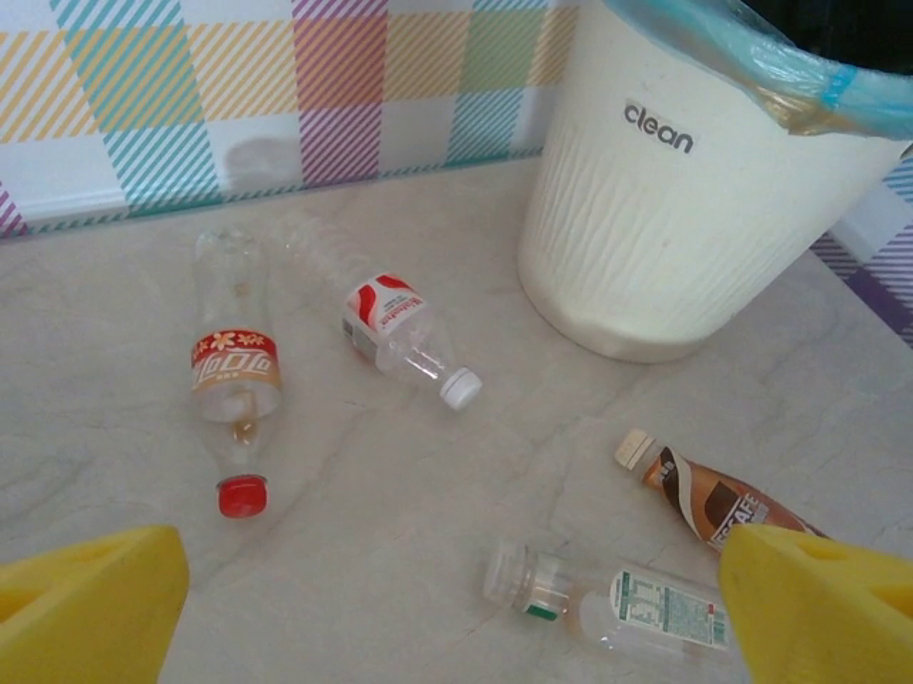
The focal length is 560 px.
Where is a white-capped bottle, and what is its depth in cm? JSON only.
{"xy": [403, 338], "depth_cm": 43.7}
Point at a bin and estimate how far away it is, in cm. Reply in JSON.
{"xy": [671, 242], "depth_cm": 39.0}
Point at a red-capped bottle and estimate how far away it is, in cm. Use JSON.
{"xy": [236, 371], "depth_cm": 39.0}
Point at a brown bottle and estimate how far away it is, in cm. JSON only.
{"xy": [713, 499], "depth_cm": 40.7}
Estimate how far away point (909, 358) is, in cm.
59.8
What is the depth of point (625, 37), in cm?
32.8
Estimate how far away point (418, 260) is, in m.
0.564
